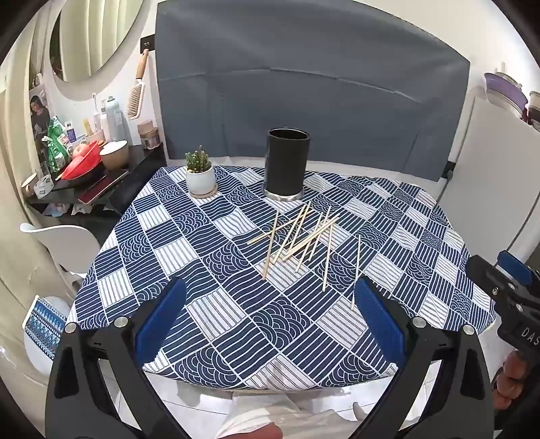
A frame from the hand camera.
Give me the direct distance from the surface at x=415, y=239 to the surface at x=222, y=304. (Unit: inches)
About 19.2 in apart.

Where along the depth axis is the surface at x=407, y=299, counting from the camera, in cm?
Somewhere near 32.2 cm.

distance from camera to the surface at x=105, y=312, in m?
The camera is 0.259 m from the surface at x=105, y=312.

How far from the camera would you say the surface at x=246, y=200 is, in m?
It's 0.516 m away.

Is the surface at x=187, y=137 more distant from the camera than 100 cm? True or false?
False.

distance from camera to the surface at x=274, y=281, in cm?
I'd estimate 35.2 cm.

